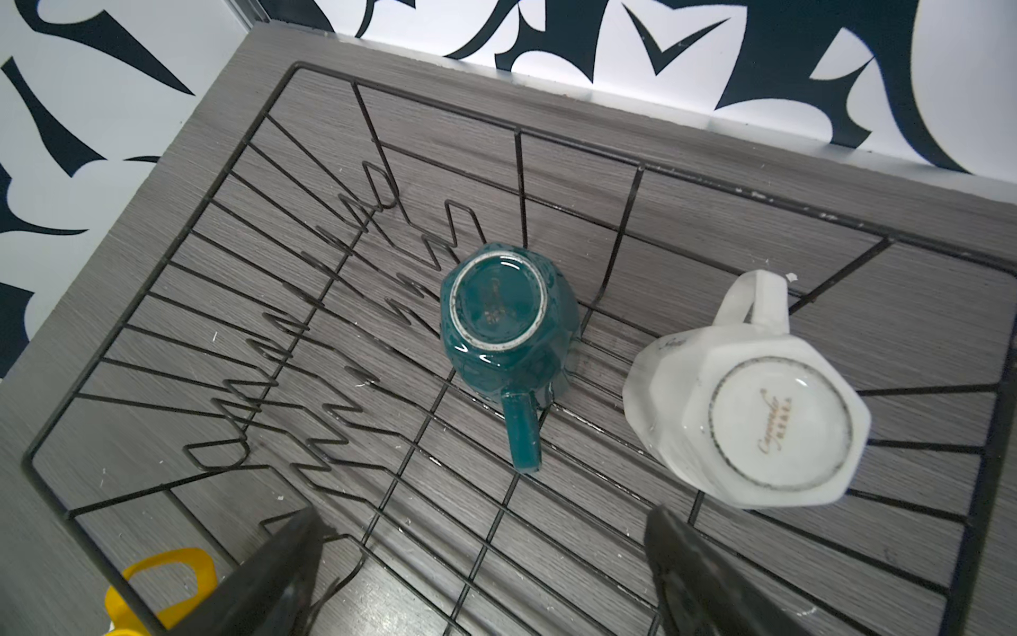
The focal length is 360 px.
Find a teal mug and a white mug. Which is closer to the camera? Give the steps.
Teal mug: at (510, 314), depth ≈ 16.6 cm
White mug: at (747, 414), depth ≈ 13.7 cm
Comparison: 13.7 < 16.6
Answer: white mug
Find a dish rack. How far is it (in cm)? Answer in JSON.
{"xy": [270, 352], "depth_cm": 35.1}
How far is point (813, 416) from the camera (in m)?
0.132
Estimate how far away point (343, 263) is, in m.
0.354
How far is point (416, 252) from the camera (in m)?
0.350
